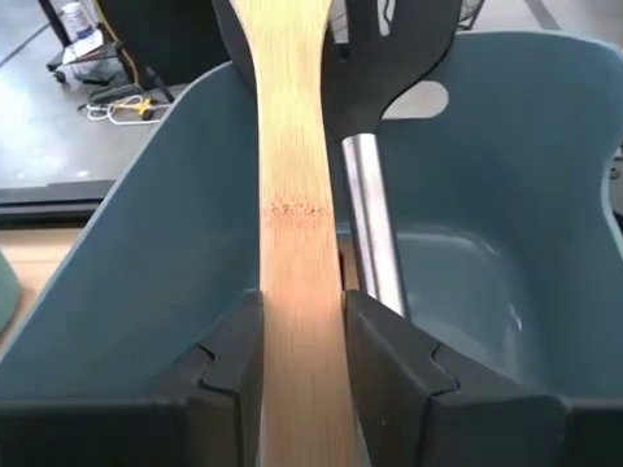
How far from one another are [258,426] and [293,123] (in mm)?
77

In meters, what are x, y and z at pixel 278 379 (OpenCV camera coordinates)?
(-0.008, 0.033, 0.093)

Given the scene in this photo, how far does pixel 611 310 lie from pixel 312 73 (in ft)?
0.438

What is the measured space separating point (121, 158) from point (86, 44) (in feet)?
3.831

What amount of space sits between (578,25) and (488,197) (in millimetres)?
2565

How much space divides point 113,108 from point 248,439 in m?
2.523

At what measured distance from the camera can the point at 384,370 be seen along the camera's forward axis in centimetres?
7.8

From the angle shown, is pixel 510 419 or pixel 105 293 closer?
pixel 510 419

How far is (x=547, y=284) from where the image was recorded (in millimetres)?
213

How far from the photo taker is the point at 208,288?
0.698 ft

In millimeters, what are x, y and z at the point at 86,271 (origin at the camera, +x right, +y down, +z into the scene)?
(-77, 13, 137)

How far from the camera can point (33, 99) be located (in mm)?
2482

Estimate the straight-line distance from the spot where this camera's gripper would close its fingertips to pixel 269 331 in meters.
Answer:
0.016

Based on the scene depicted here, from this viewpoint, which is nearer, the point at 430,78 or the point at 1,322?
the point at 430,78

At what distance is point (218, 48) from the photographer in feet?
7.307

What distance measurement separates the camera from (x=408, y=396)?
0.069 meters

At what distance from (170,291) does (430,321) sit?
0.444 feet

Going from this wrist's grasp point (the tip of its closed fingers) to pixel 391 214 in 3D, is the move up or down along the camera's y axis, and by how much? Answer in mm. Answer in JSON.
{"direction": "up", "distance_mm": 27}

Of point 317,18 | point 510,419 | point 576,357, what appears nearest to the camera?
point 510,419

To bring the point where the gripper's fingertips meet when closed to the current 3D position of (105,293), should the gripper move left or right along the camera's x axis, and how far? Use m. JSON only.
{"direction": "left", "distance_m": 0.074}

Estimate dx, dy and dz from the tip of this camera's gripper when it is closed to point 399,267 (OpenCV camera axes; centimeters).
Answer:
(3.5, -0.5, 6.2)

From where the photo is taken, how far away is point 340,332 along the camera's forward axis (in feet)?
0.323

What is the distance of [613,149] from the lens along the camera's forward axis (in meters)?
0.175

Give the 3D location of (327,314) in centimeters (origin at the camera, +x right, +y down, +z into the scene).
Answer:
(0.4, 1.9, 9.9)

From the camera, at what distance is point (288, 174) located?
111 millimetres

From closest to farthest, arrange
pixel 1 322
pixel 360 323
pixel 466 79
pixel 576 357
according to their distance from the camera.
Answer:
pixel 360 323
pixel 576 357
pixel 466 79
pixel 1 322

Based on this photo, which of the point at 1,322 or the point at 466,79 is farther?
the point at 1,322
